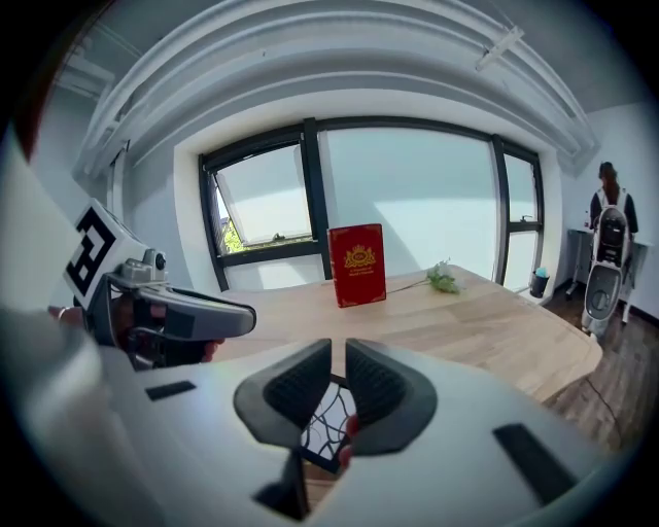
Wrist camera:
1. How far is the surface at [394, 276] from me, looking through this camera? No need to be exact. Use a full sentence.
From the viewpoint of this photo, the surface at [394, 276] is 73 cm away.
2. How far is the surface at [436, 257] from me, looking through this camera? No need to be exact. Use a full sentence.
From the viewpoint of this photo, the surface at [436, 257] is 117 cm away.
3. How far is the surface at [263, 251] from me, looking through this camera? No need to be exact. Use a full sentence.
From the viewpoint of this photo, the surface at [263, 251] is 108 cm away.
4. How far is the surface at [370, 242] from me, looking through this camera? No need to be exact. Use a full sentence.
From the viewpoint of this photo, the surface at [370, 242] is 49 cm away.
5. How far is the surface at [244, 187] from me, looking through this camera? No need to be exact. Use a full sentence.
From the viewpoint of this photo, the surface at [244, 187] is 113 cm away.
